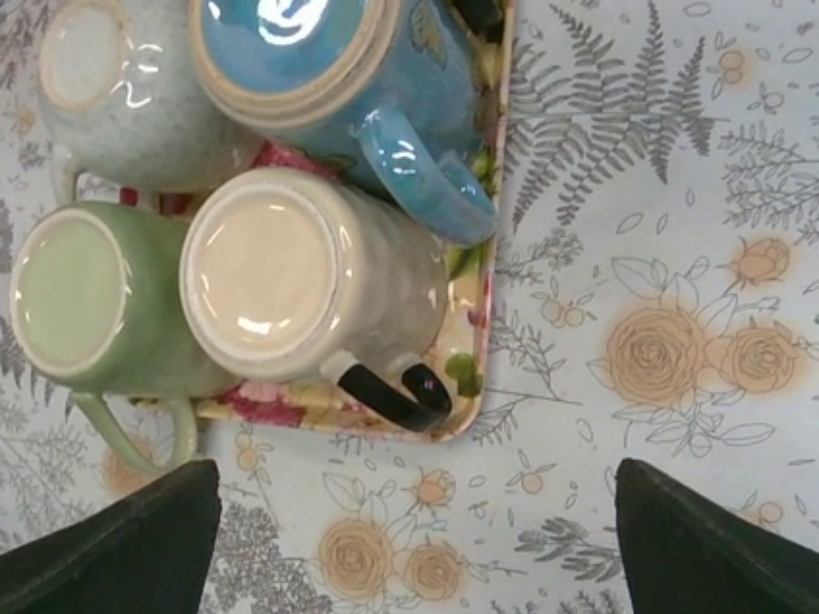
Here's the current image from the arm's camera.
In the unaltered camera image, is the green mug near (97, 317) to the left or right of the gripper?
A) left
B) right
A
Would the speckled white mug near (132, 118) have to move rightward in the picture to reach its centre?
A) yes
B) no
A
